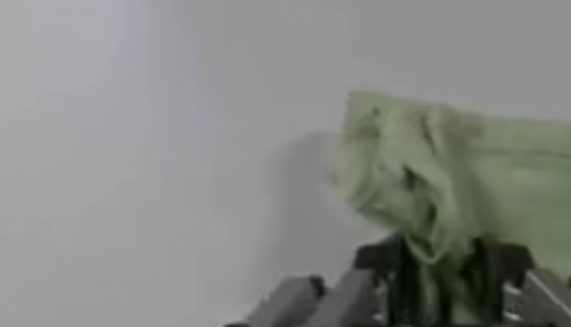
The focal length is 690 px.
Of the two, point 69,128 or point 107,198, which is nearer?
point 107,198

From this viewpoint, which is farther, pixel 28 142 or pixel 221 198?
pixel 28 142

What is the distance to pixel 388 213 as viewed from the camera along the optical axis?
0.260m

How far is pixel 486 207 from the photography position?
26.4cm

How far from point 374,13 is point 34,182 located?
21.4 centimetres

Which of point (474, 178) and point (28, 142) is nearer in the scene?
point (474, 178)

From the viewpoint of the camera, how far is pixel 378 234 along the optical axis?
0.268 metres

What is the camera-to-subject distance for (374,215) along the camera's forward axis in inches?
10.48

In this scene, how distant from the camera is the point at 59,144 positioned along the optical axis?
31.3cm

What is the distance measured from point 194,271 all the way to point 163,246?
18 mm

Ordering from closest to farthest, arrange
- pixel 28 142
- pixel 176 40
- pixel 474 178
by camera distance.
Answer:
pixel 474 178 → pixel 28 142 → pixel 176 40

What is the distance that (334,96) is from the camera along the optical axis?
337mm

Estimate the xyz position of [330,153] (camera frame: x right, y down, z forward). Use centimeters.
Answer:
(2.0, -0.5, 30.1)

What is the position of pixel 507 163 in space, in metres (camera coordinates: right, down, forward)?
(0.092, 0.000, 0.276)

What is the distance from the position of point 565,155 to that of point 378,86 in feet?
0.337

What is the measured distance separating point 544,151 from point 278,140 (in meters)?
0.118

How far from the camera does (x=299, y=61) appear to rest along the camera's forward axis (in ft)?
1.201

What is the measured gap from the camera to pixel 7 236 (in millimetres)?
270

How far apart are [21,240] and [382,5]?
24.7cm

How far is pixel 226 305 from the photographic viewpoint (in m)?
0.239

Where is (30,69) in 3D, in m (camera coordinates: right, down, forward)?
(-0.125, -0.048, 0.364)

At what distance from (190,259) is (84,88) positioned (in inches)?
5.24

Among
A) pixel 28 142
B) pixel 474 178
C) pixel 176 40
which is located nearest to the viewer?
pixel 474 178
